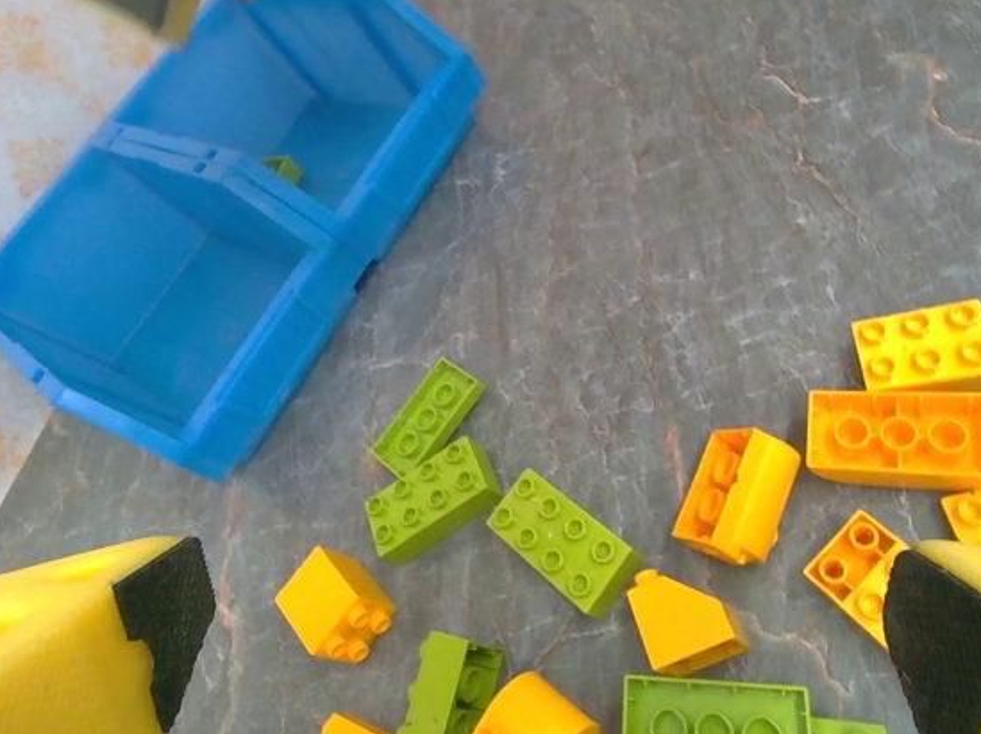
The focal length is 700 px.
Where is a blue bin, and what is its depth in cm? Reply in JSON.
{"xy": [174, 284], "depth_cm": 56.4}
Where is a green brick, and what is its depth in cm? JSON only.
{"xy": [586, 561], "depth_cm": 28.8}
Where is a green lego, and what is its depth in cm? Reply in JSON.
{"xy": [454, 484], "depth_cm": 33.1}
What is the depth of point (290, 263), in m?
0.494
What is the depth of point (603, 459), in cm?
32.9
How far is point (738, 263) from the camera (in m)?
0.351
